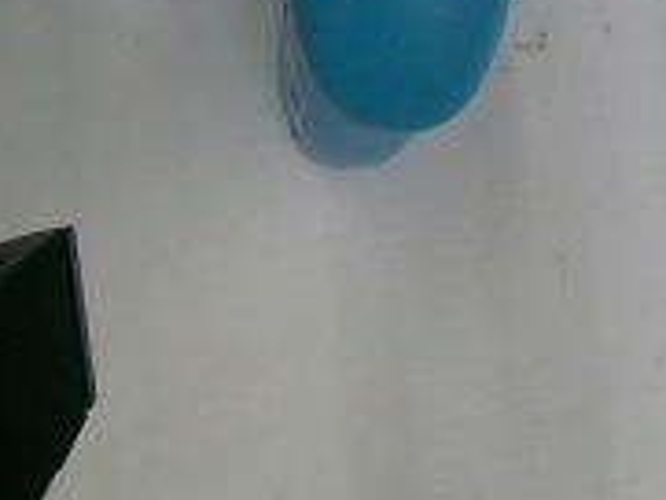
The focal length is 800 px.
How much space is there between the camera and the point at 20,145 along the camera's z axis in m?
0.32

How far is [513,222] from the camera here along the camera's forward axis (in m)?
0.34

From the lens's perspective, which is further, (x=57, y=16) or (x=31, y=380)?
(x=57, y=16)

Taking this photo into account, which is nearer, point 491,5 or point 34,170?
point 491,5

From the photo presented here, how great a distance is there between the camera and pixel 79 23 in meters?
0.32

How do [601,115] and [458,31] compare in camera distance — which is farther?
[601,115]

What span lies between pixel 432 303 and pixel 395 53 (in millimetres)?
178

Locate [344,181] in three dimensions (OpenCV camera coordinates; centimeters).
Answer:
(0.5, -2.9, 33.3)

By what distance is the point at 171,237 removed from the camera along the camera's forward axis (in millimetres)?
328

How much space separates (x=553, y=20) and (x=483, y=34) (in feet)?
0.59

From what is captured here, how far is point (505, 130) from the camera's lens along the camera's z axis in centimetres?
33.7

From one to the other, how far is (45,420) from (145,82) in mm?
258

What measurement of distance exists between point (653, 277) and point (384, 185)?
4.88 inches

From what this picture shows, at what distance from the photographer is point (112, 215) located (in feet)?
1.07

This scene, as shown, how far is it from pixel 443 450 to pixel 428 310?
0.06 meters

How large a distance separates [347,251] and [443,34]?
16.9cm

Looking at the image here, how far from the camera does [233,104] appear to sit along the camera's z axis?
1.079 ft

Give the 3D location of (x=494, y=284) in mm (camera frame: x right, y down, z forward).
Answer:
(69, 15, 338)

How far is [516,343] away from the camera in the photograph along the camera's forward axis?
34.0cm

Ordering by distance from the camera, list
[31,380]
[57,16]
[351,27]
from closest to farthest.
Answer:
[31,380], [351,27], [57,16]

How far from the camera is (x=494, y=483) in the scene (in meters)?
0.34

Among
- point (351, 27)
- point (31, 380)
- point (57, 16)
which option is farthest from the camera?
point (57, 16)

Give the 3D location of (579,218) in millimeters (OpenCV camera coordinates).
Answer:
(106, -14, 341)
